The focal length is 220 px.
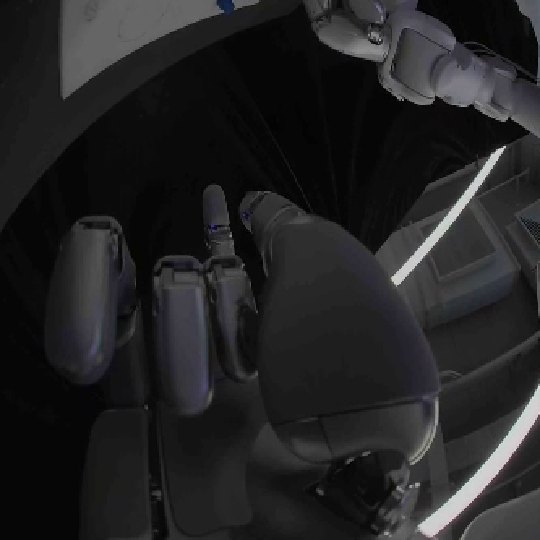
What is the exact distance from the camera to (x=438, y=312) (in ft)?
5.42

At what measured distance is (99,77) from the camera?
16.1cm

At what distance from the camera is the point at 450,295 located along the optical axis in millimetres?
1588

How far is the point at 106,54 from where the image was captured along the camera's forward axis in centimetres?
12.9

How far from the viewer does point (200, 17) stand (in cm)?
21.1

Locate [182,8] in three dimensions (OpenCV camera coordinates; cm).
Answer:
(-10.4, -24.2, 16.6)

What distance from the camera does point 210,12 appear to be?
21.9 centimetres

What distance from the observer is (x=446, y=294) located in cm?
159.5

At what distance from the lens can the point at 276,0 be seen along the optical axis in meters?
0.34

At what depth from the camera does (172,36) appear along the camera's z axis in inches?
8.20
